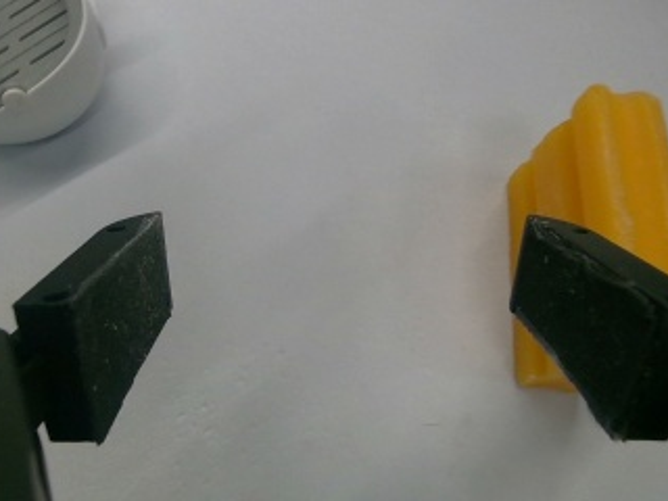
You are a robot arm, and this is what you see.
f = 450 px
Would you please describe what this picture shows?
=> Two black gripper fingers are open above a pale surface, with a yellow ridged object partly behind the right finger and part of a round, whitish slotted object in the top left corner.
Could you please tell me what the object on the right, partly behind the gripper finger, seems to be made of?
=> It seems to be made of a smooth, slightly waxy material, such as plastic or wax.
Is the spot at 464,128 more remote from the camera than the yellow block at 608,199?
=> Yep.
